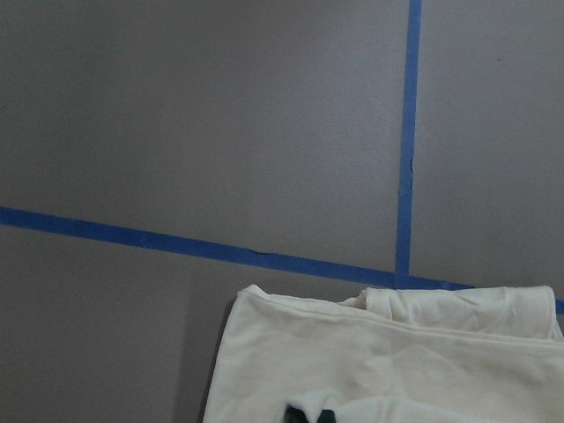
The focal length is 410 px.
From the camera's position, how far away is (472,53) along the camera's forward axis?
324 millimetres

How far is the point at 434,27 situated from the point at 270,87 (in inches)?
5.71

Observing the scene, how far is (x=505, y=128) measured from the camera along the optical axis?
0.313 metres

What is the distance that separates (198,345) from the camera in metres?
0.239

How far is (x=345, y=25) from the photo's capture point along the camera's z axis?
30.9 cm

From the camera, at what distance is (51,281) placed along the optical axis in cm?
23.6

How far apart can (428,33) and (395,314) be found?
0.219m

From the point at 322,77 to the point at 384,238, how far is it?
123 millimetres

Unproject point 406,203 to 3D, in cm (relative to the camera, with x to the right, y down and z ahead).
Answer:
(8.6, -0.8, 28.5)

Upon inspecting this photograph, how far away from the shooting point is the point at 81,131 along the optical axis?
0.848 feet

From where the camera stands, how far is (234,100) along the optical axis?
0.917 feet

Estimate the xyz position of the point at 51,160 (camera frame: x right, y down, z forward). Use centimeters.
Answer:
(-14.2, -3.3, 25.1)

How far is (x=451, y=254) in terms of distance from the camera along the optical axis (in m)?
0.282

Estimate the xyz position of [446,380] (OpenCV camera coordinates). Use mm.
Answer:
(100, 101, 250)

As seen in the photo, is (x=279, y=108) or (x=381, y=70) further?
(x=381, y=70)

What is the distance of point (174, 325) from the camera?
0.787 ft

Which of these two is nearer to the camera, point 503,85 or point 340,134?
point 340,134

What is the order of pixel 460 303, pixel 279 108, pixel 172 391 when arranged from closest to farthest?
pixel 172 391
pixel 460 303
pixel 279 108

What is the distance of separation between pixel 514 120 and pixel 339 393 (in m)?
0.242

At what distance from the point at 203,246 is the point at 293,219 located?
0.061m

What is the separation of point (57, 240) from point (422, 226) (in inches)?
9.19

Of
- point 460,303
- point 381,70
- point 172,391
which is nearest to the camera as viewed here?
point 172,391

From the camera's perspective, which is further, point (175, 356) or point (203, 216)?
point (203, 216)
